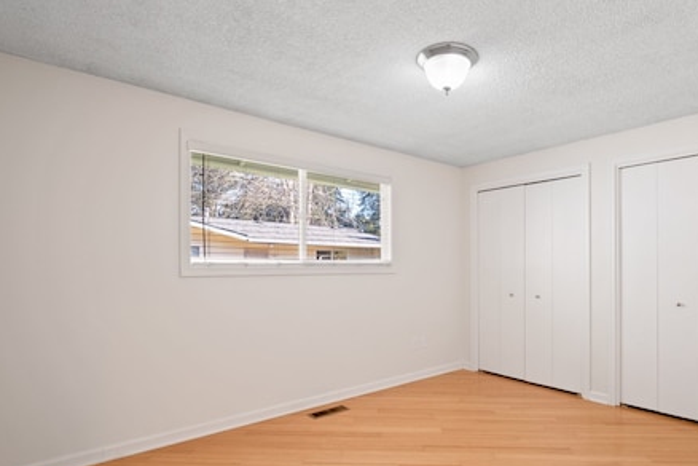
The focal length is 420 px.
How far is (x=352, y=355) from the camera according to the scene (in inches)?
157

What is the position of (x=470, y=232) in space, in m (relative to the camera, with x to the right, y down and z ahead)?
(1.49, 0.00, 4.88)

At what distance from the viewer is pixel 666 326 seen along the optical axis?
10.3ft

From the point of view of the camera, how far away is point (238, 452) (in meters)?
2.82

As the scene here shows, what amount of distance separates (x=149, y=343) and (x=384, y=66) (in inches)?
94.3

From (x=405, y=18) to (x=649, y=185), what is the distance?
2.68 meters

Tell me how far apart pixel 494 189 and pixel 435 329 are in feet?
5.71

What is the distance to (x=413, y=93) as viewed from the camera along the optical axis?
2979 millimetres

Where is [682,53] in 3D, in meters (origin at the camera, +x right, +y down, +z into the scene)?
(1.89, -1.01, 2.22)

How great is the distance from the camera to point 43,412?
2.63m

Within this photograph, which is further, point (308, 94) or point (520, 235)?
point (520, 235)

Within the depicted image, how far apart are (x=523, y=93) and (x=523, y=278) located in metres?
2.16

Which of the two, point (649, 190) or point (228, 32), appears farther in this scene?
point (649, 190)

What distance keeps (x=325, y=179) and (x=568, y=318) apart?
107 inches

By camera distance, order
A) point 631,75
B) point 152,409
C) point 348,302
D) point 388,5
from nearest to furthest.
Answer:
point 388,5
point 631,75
point 152,409
point 348,302

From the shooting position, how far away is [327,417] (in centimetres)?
340

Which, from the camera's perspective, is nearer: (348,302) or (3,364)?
(3,364)

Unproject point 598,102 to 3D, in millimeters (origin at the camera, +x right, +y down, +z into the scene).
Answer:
(1858, -959, 2958)

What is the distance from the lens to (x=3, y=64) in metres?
2.72

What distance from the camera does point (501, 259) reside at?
4549 mm

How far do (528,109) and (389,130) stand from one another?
3.92 feet

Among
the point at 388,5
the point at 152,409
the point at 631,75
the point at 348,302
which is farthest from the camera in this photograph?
the point at 348,302

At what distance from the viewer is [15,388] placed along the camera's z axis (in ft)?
8.45
